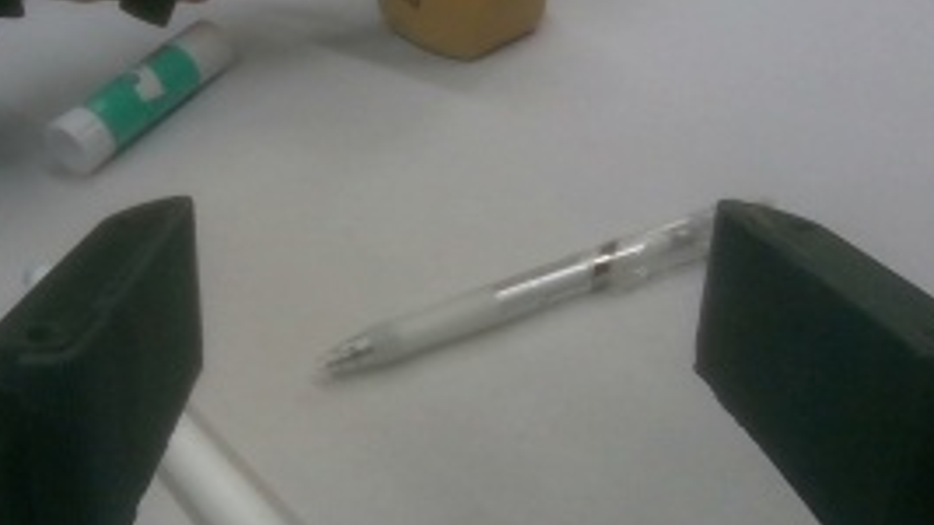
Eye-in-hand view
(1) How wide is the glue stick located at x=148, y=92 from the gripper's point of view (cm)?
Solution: It's about 2.6 centimeters across.
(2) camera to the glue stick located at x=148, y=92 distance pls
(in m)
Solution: The depth is 0.335 meters.
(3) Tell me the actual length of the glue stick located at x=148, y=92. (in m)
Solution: I make the glue stick located at x=148, y=92 about 0.097 meters.
